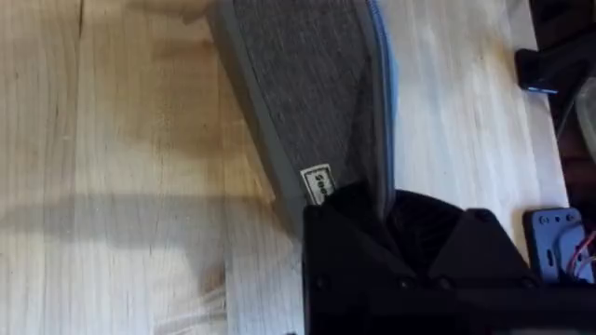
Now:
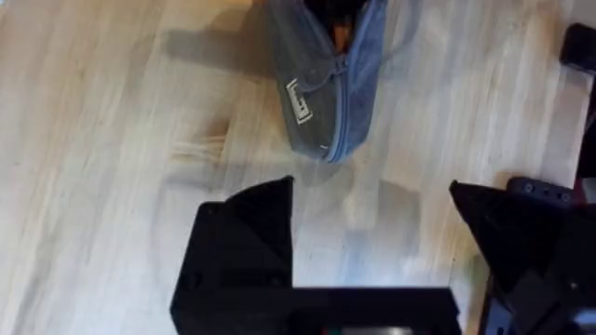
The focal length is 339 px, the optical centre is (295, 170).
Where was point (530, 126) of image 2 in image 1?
[519, 157]
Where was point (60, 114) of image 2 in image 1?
out of view
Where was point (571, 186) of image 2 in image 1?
[567, 203]
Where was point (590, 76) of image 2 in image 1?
[545, 95]
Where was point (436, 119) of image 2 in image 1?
[444, 178]
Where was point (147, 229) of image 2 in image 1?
out of view
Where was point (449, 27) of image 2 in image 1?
[423, 76]
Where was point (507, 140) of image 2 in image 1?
[507, 179]
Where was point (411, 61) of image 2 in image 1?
[401, 122]
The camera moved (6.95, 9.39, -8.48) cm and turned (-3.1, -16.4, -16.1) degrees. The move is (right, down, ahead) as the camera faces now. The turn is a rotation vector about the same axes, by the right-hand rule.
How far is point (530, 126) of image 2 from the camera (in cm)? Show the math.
Match in image 1: (519, 157)
Lens distortion: small
Without the rotation = (519, 157) rotated by (3.1, 16.4, 16.1) degrees = (690, 229)
Disparity in x = 690 - 530 = 160 px
Pixels from centre = 690 - 295 = 395 px
Depth = (focal length * move right - pixels from centre * move ahead) / disparity = (339 * 6.95 - 395 * (-8.48)) / 160 = (2356.05 - (-3349.6)) / 160 = 5705.65 / 160 = 35.7 cm
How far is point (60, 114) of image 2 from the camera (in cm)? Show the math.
Match in image 1: out of view, so can't triangulate
Depth by eye: about 32.3 cm
